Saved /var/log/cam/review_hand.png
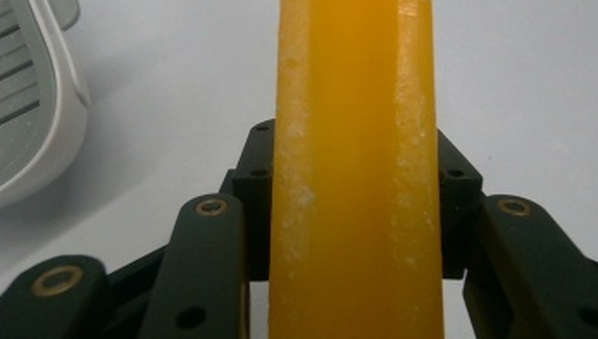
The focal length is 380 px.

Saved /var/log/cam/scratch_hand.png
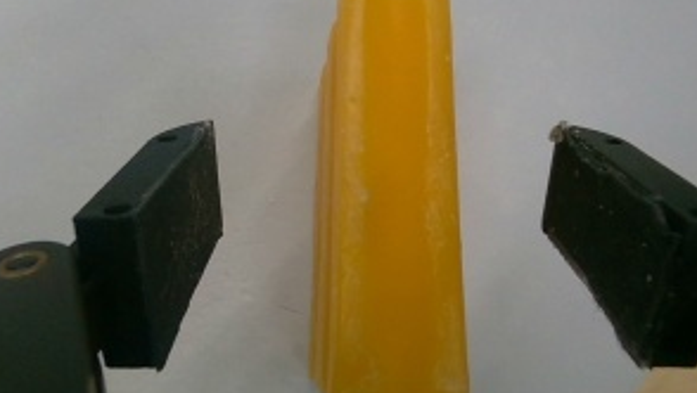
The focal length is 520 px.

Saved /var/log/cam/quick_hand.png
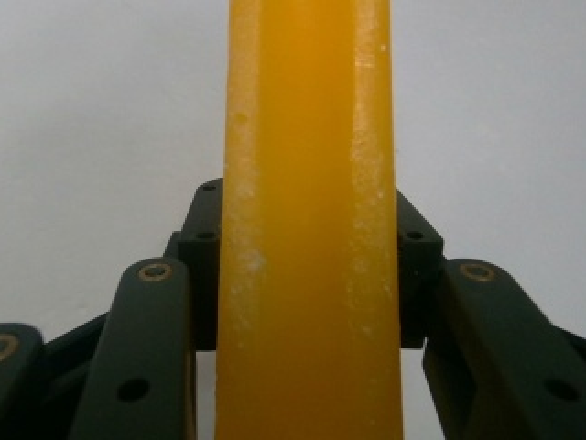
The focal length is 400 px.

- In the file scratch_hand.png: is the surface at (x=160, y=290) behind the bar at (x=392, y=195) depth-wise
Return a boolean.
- False
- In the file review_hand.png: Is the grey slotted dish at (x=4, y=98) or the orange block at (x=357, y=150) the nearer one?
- The orange block
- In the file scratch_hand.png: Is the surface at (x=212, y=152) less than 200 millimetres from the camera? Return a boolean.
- True
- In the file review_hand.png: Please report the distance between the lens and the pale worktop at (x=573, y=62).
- Around 235 millimetres
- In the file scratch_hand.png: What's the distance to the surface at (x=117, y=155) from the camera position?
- Around 177 millimetres
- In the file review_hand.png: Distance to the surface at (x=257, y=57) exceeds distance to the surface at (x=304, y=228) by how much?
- Around 133 millimetres
